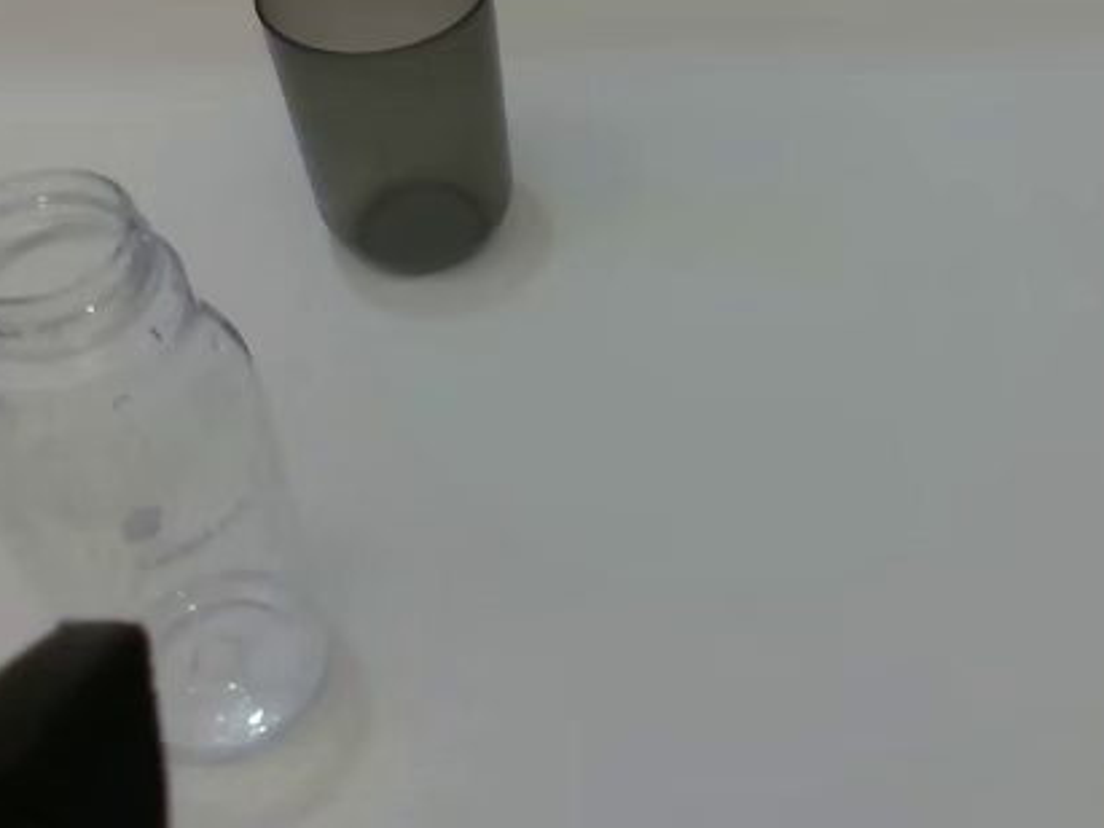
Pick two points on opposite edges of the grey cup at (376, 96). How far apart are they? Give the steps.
Actual size ≈ 6.5 cm
Edges: (287, 106), (501, 84)
Apparent size = √((501 − 287)² + (106 − 84)²) = 215 px
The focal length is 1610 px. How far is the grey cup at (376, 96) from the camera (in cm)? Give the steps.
Depth = focal length × actual size / apparent size = 1610 × 6.5 / 215 = 48.7 cm
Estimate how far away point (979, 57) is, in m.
0.60
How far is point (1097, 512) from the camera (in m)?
0.45
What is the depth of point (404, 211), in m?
0.51
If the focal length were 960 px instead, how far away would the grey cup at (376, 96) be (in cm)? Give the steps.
Depth = focal length × actual size / apparent size = 960 × 6.5 / 215 = 29.0 cm
